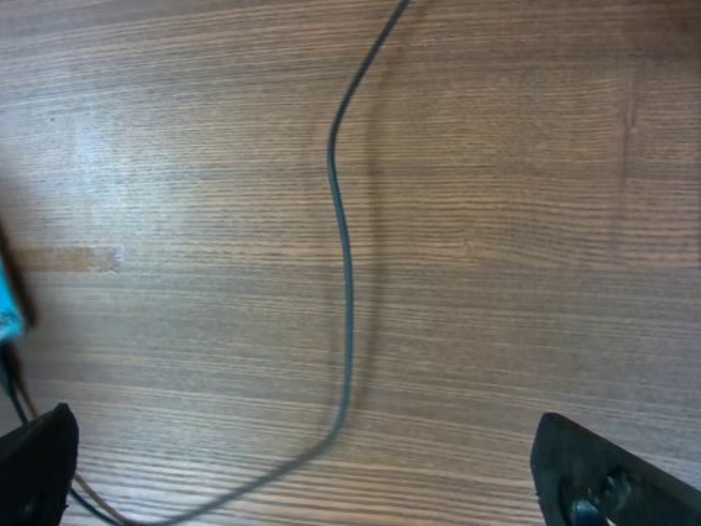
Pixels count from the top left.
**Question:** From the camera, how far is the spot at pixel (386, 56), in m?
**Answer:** 0.267m.

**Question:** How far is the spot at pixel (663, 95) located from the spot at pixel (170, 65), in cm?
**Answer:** 27.3cm.

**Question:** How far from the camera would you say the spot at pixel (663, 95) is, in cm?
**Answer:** 25.2cm.

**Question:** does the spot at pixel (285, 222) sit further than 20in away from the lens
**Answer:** No.

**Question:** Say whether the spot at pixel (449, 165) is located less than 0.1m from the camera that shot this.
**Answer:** No.

